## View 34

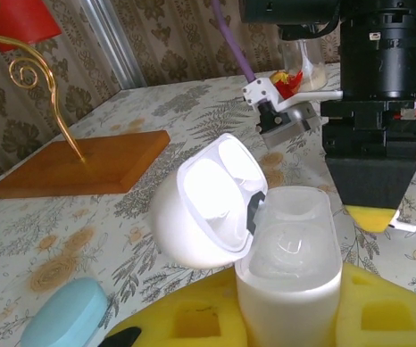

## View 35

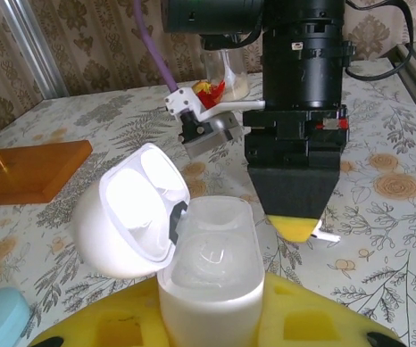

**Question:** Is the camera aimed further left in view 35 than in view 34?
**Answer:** No.

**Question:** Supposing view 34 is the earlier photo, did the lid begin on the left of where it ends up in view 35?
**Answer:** No.

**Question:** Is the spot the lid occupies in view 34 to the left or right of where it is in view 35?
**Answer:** Right.

